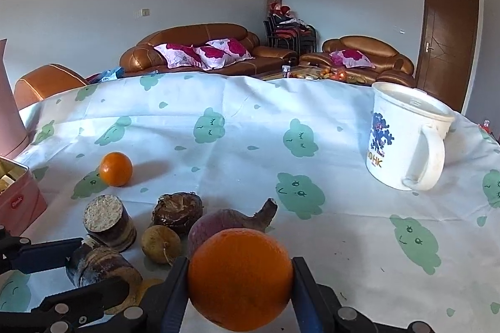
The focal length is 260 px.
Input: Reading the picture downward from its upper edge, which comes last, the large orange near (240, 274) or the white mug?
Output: the large orange
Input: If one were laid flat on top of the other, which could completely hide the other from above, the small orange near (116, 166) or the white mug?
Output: the white mug
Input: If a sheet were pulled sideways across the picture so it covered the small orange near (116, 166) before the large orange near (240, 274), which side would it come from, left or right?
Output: left
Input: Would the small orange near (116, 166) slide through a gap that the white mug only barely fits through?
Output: yes
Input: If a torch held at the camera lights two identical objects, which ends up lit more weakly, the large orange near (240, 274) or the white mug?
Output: the white mug
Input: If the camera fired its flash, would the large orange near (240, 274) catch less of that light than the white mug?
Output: no
